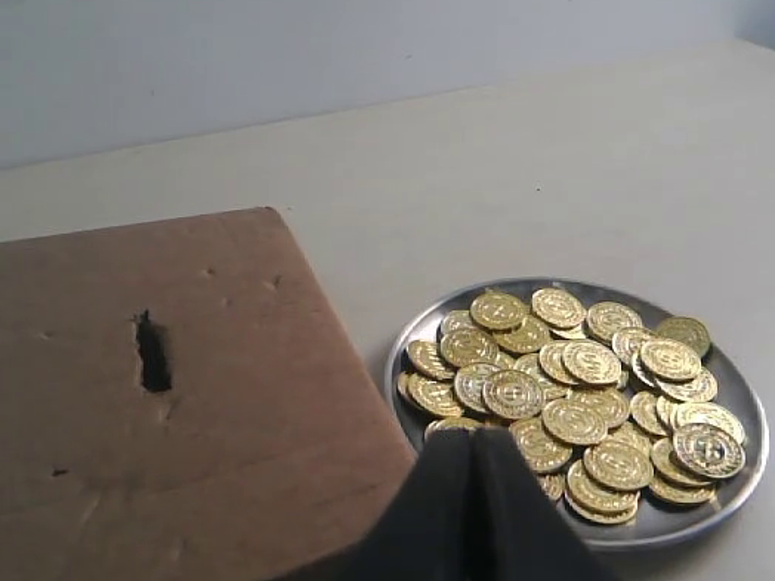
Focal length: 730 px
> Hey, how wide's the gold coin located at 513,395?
Probably around 33 mm.
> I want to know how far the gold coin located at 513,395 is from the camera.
Looks like 390 mm.
